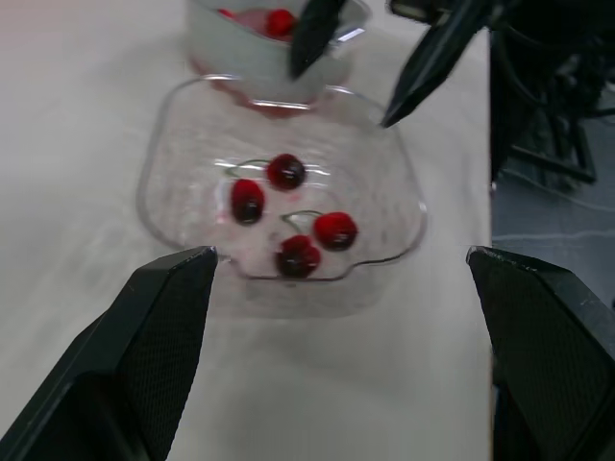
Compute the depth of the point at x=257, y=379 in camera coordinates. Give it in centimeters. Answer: The z-distance from the camera to the point at x=257, y=379 is 21.0 cm.
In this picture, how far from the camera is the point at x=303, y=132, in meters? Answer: From the viewpoint of this photo, the point at x=303, y=132 is 0.356 m away.
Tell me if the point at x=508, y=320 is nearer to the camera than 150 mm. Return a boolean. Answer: true
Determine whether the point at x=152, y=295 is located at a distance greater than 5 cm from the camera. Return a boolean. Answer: true
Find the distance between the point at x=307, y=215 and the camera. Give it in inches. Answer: From the viewpoint of this photo, the point at x=307, y=215 is 11.7 in away.
